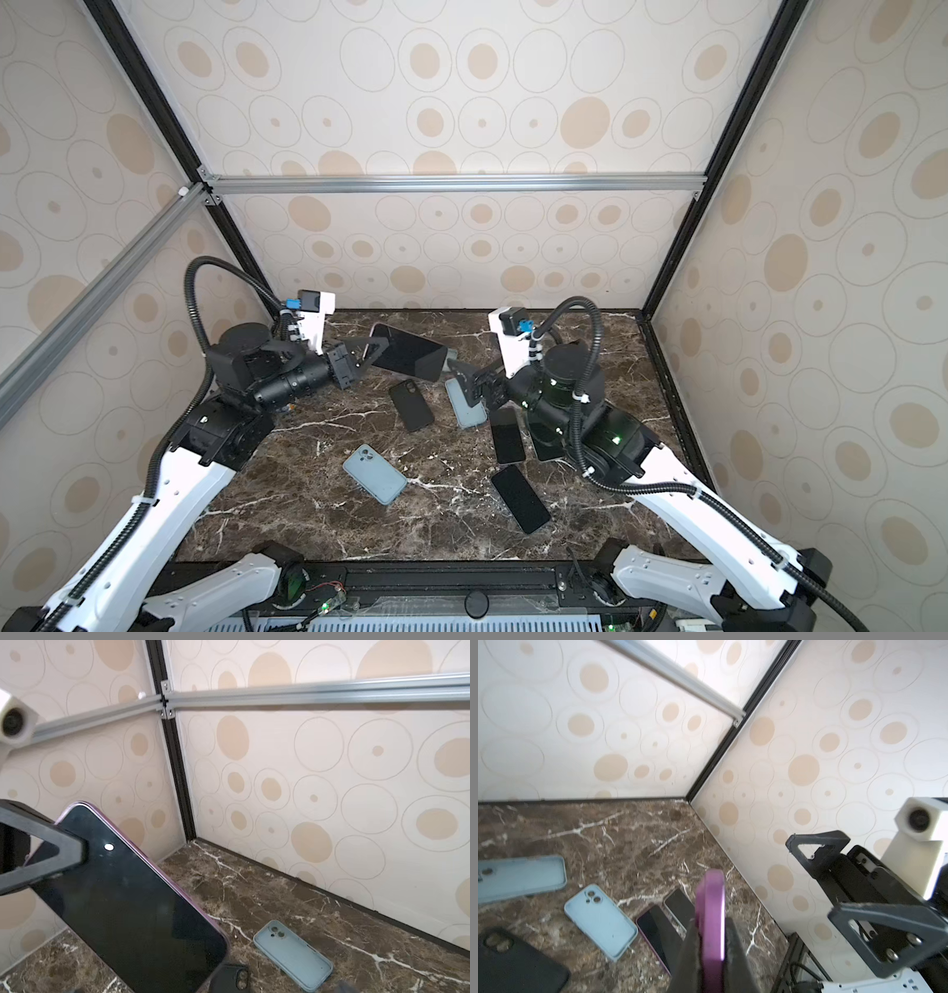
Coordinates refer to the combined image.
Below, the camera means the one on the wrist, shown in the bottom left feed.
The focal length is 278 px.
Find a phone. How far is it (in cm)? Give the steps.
Location: (129, 914)
Edge pixels: (88, 945), (160, 870)
Size in the image = √((160 - 88)² + (945 - 870)²) = 104 px
True size ≈ 7.2 cm
Depth = focal length × true size / size in the image = 278 × 7.2 / 104 = 19.2 cm
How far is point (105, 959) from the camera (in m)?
0.192
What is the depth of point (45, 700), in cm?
59.5
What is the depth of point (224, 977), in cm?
53.5
